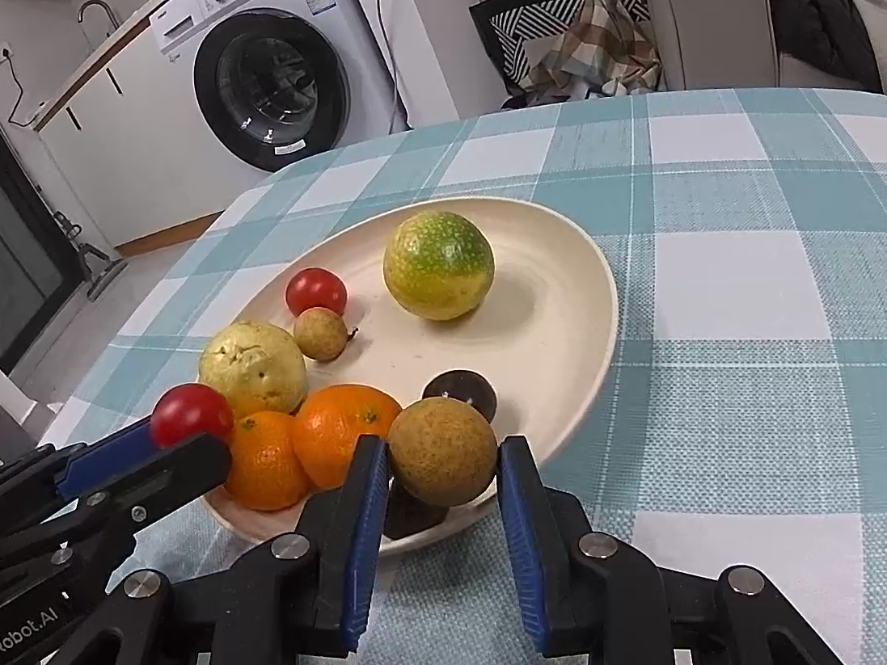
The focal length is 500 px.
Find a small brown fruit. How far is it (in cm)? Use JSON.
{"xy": [321, 334], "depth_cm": 22.3}
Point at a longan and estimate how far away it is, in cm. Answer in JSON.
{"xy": [442, 451], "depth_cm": 11.1}
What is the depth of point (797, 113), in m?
0.264
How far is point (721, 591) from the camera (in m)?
0.062
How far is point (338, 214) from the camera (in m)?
0.374
